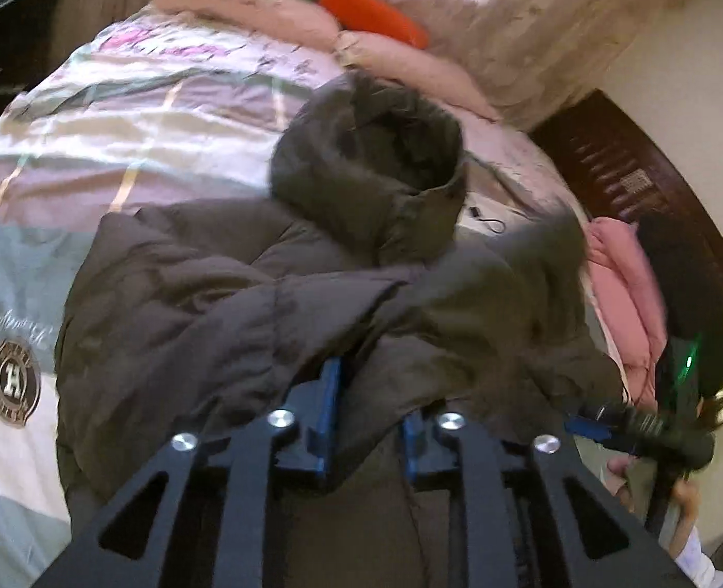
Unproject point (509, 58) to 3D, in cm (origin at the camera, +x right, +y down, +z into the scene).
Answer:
(70.9, -111.4, 108.3)

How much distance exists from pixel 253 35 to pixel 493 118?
100.9cm

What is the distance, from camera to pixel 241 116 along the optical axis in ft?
1.50

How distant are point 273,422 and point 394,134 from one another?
1.554ft

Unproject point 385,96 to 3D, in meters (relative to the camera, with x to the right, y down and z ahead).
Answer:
(0.037, -0.302, 0.421)

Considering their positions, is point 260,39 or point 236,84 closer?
point 236,84

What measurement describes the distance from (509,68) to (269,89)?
1.28 meters

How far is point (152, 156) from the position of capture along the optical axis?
0.34 meters

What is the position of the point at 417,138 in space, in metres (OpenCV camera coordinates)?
(0.086, -0.238, 0.442)

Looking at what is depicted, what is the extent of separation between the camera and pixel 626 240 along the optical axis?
2.116ft

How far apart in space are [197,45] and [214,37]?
9.1 centimetres

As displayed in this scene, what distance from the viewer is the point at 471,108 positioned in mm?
1059

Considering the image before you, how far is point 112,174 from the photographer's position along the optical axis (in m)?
0.29

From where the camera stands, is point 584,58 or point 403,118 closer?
point 403,118

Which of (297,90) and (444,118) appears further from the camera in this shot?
(297,90)

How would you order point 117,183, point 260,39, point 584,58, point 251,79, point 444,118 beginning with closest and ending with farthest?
point 117,183, point 444,118, point 251,79, point 260,39, point 584,58

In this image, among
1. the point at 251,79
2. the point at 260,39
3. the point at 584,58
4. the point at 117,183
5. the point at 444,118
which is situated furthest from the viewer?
the point at 584,58

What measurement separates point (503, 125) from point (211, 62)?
128.9 cm

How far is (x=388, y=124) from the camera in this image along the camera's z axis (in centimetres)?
44.4

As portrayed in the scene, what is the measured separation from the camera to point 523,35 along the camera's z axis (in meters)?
0.96

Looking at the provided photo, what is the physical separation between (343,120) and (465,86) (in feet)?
3.35

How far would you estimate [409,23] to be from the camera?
94.6 centimetres

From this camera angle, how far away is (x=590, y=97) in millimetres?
1169
